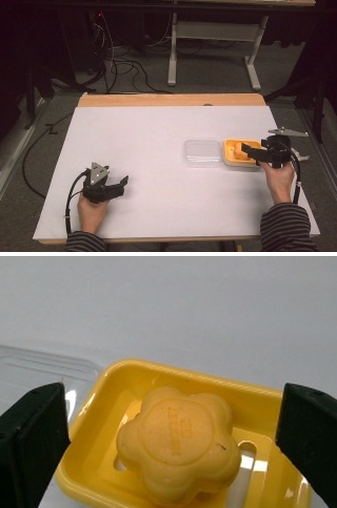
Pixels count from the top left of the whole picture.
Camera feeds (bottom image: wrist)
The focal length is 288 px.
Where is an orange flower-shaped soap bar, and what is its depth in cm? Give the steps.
Position in the image: (178, 445)
Endpoints: (141, 404), (224, 484)
Apparent size = sqrt((224 - 141)**2 + (484 - 404)**2) = 115 px
Actual size ~ 5.9 cm
Distance = focal length * actual size / apparent size = 288 * 5.9 / 115 = 14.8 cm
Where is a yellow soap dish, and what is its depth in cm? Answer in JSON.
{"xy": [272, 504], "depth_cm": 15.0}
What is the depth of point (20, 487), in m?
0.07
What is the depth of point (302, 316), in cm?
23.4
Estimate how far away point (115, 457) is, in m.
0.18
